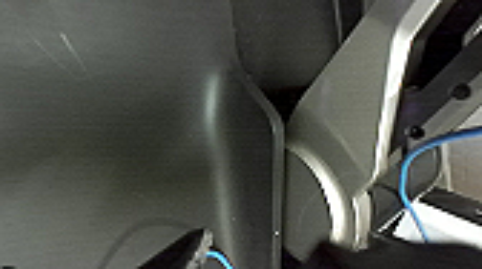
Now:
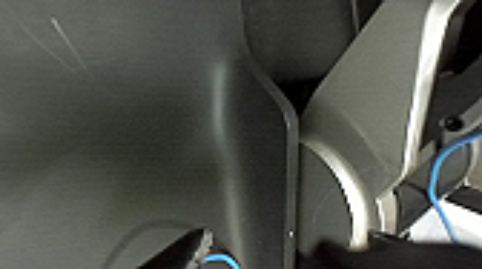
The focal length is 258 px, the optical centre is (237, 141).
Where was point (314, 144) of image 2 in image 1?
[299, 150]
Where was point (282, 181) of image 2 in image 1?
[269, 183]
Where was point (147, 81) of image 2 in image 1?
[145, 89]
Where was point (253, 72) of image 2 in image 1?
[243, 83]
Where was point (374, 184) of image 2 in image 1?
[351, 186]
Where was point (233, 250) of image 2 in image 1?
[225, 250]
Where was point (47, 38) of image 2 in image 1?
[55, 50]
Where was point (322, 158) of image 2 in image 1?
[306, 163]
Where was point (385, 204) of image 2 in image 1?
[361, 204]
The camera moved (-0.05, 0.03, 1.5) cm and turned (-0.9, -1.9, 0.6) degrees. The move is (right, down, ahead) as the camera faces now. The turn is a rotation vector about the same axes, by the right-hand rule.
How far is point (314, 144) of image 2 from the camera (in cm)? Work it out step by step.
Match in image 1: (299, 150)
Lens distortion: small
Without the rotation = (299, 150) rotated by (0.9, 1.9, -0.6) degrees = (308, 145)
Disparity in x = 308 − 314 = -6 px, too small to triangulate
Depth ≈ 17.7 cm
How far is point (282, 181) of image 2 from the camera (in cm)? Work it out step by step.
Match in image 1: (269, 183)
Lens distortion: small
Without the rotation = (269, 183) rotated by (0.9, 1.9, -0.6) degrees = (278, 179)
Disparity in x = 278 − 282 = -4 px, too small to triangulate
Depth ≈ 18.8 cm
